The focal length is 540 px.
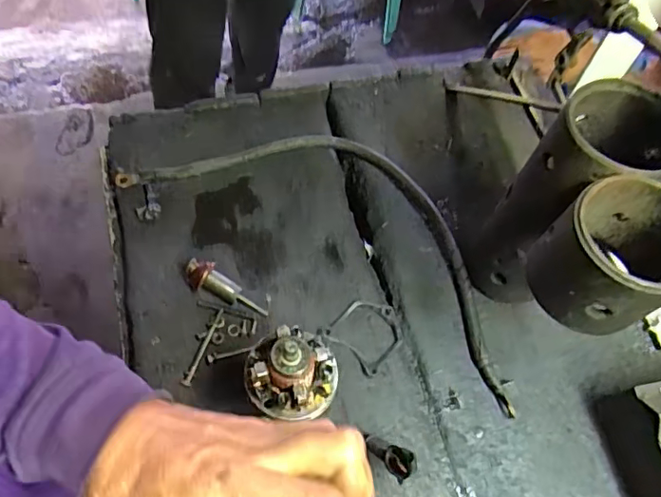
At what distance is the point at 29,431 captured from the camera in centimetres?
25.4

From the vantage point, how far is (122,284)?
1.932 feet

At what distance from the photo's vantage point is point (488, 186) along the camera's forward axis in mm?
662

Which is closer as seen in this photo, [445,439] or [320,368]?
[320,368]

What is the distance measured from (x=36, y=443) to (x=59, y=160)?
1.643 meters

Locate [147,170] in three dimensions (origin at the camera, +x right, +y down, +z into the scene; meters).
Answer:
(-0.214, -0.090, 0.625)

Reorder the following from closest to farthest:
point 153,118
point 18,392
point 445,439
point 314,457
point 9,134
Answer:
point 314,457
point 18,392
point 445,439
point 153,118
point 9,134

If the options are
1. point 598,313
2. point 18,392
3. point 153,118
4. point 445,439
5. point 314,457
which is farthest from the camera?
point 153,118

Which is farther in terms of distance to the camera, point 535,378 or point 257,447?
point 535,378

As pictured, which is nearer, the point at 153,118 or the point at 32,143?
the point at 153,118

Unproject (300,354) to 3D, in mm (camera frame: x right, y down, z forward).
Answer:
(-22, 78, 392)

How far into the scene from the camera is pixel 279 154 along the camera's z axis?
663 millimetres

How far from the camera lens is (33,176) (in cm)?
162.5

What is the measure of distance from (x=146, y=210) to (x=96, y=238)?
97.1 cm

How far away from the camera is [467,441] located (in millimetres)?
516

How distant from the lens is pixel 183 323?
555mm

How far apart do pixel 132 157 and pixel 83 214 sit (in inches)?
37.03

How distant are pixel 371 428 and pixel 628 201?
0.950 feet

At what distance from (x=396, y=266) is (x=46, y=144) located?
151.7 centimetres

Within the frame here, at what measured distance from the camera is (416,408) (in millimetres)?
531

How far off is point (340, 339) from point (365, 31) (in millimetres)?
2132

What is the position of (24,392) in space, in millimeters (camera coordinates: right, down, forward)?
(-156, 74, 264)

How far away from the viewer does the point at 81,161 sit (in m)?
1.645
